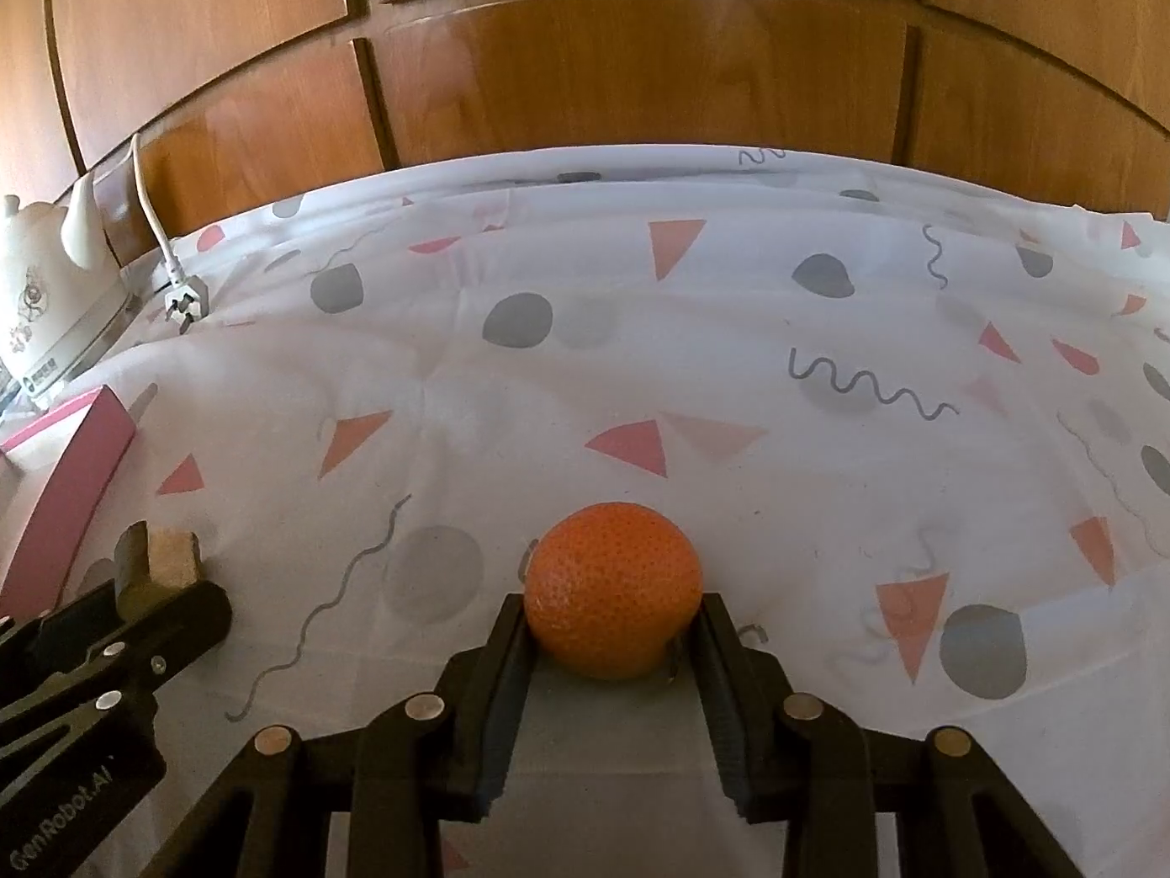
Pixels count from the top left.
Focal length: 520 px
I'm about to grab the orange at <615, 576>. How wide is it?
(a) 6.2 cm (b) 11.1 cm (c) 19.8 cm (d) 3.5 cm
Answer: d
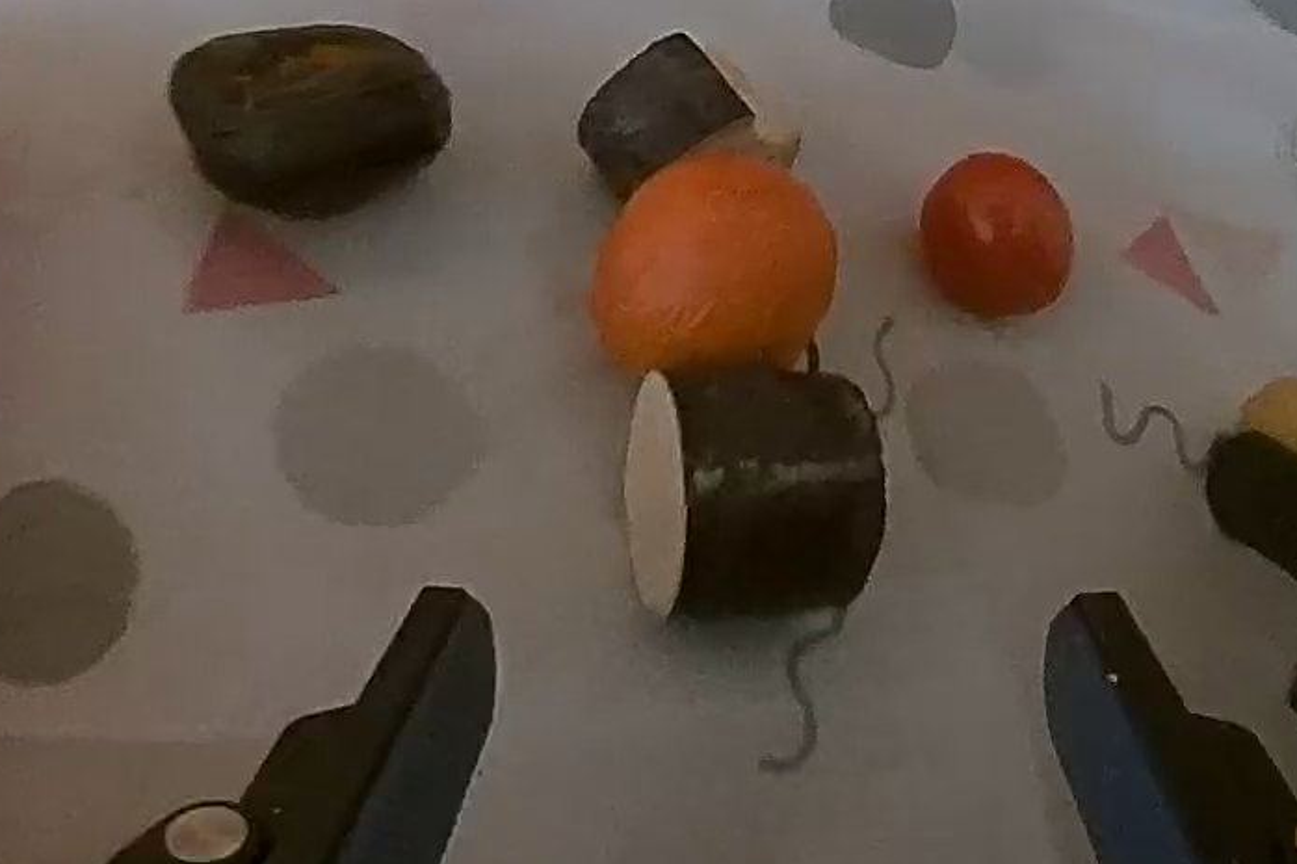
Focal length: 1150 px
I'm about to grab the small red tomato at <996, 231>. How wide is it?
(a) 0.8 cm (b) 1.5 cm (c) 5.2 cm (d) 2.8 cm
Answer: d
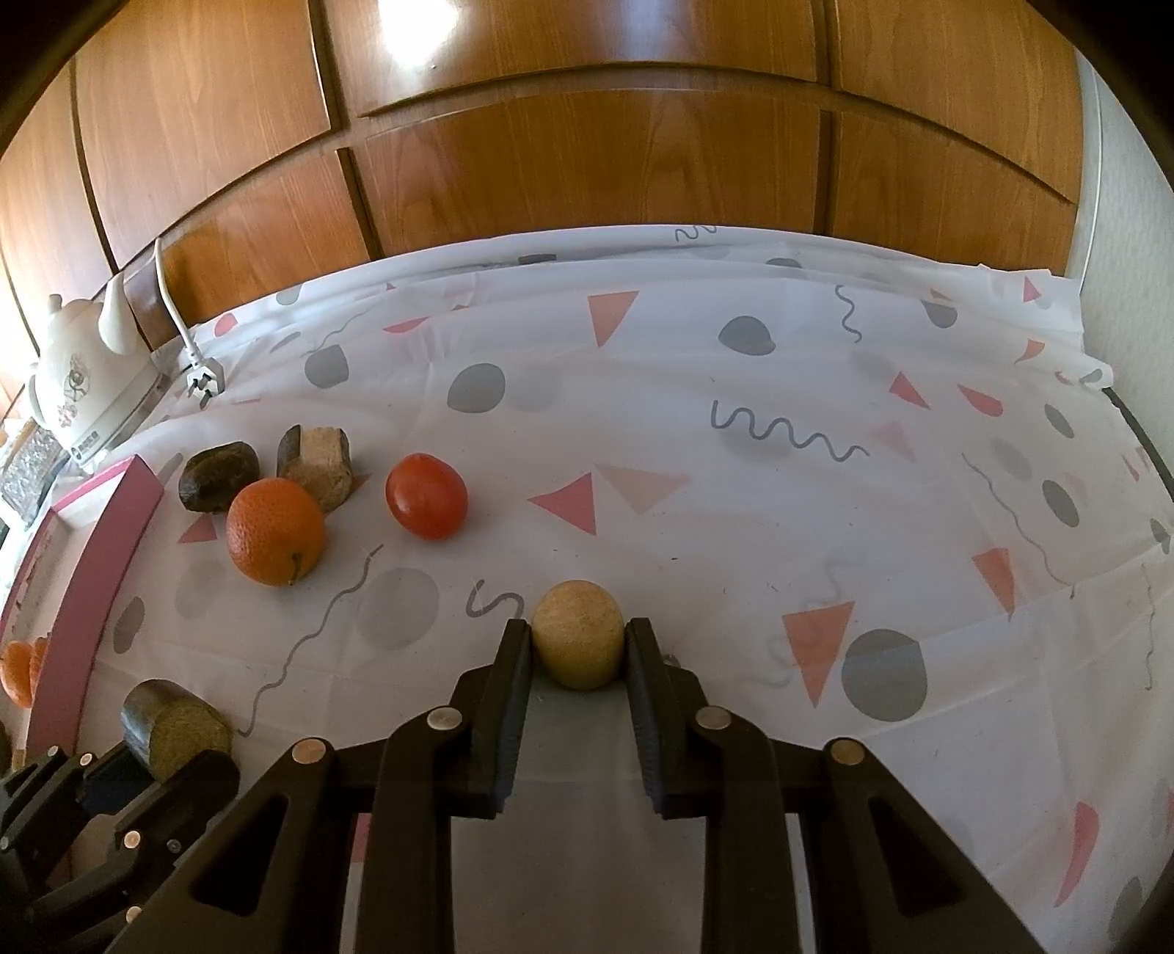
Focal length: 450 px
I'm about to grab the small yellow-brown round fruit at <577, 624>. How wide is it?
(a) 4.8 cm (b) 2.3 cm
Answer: b
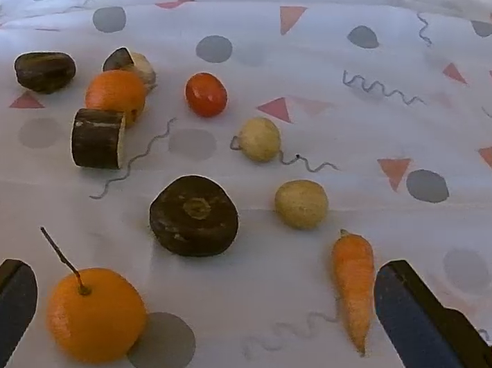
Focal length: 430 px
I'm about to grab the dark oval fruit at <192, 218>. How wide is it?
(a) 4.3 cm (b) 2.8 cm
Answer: a
